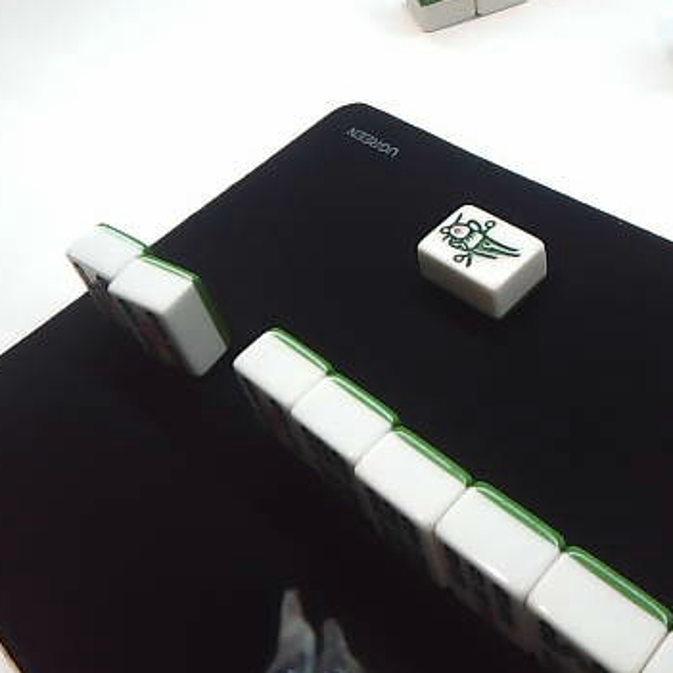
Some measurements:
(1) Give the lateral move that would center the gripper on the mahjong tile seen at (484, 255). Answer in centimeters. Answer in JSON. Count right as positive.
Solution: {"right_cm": 3.9}
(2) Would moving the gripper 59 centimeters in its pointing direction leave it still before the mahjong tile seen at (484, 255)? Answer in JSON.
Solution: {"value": false}
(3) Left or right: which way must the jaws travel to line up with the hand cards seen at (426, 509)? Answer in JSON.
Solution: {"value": "right"}
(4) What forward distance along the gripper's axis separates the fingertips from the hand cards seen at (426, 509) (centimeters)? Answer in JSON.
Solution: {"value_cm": 12.2}
